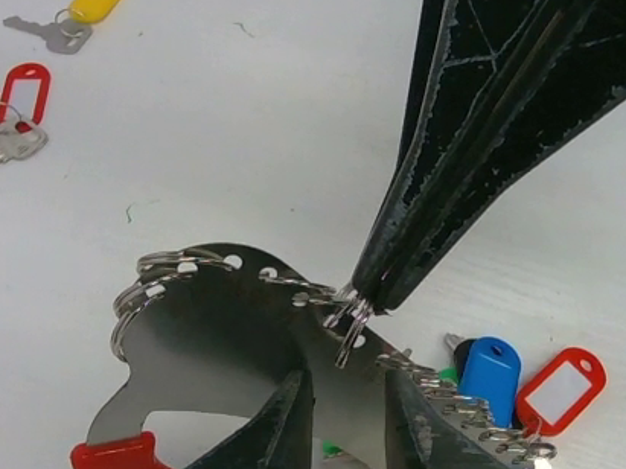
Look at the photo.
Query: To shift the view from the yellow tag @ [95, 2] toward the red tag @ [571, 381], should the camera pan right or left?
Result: right
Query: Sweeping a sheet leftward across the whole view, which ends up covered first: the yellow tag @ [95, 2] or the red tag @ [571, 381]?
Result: the red tag
